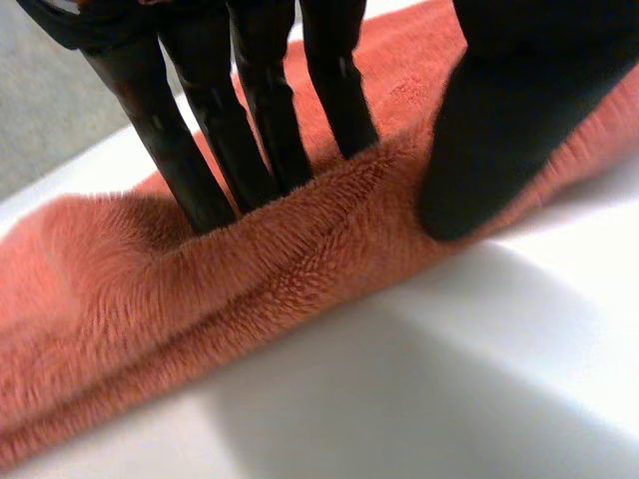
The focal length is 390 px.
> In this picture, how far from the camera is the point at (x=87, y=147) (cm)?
Estimated at 57.5 cm.
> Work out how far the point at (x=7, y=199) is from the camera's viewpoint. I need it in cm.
The camera is 53.1 cm from the point at (x=7, y=199).
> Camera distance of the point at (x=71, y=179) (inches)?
That's 19.8 in.
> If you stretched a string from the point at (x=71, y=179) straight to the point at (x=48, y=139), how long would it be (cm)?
I'd say 9.7 cm.
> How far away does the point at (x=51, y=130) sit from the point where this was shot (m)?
About 0.545 m.
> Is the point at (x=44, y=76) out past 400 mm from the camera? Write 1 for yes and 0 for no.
1
